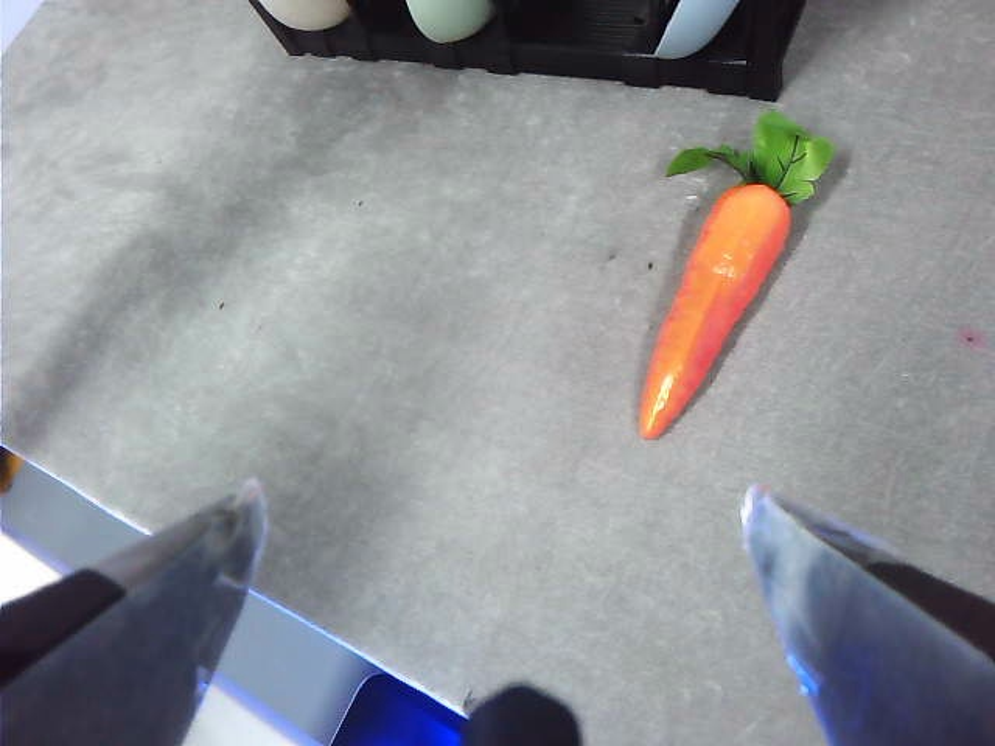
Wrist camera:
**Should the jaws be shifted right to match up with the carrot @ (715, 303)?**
Yes.

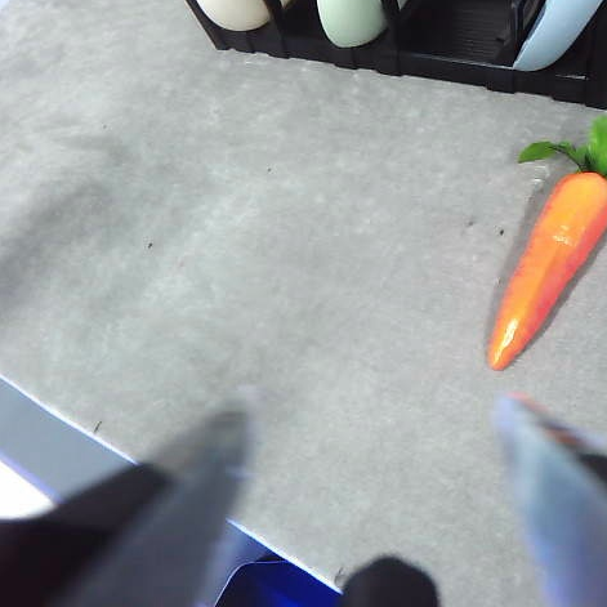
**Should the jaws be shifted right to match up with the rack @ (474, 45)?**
Yes.

